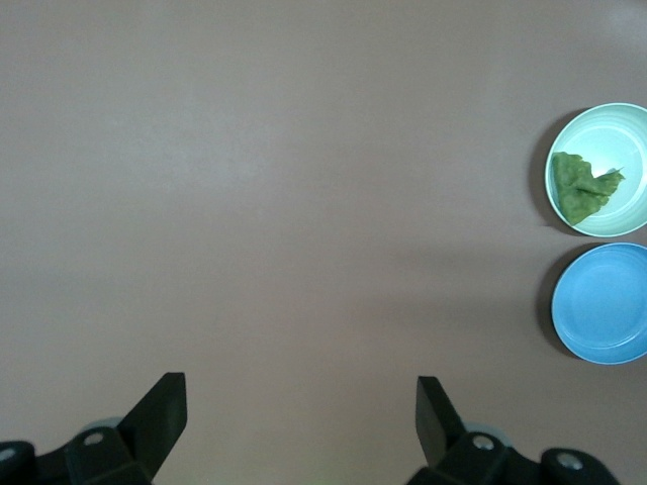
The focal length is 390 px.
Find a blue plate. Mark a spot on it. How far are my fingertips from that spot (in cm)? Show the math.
Where the fingertips would meet: pixel (302, 394), depth ≈ 16.4 cm
Blue plate: pixel (601, 290), depth ≈ 63.0 cm
Ahead = object depth - fingertip depth = 63.0 - 16.4 = 46.6 cm
Right of the fingertips ≈ 45.5 cm
Down from the fingertips ≈ 0.9 cm
Straight-line distance = √(ahead² + right² + down²) = √(46.6² + 45.5² + 0.9²) = 65.1 cm
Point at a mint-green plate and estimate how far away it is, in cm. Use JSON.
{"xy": [608, 133], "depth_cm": 59.9}
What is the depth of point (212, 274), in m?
0.622
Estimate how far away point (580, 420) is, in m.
0.661
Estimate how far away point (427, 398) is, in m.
0.132
